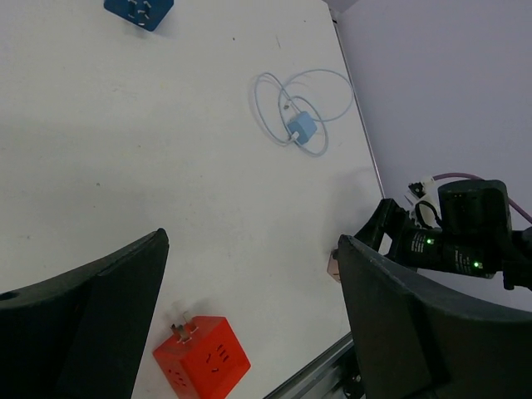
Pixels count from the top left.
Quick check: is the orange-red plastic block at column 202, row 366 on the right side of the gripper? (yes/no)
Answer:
no
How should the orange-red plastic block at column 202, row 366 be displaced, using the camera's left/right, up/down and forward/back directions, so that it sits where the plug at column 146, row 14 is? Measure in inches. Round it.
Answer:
3 inches left, then 14 inches up, then 3 inches forward
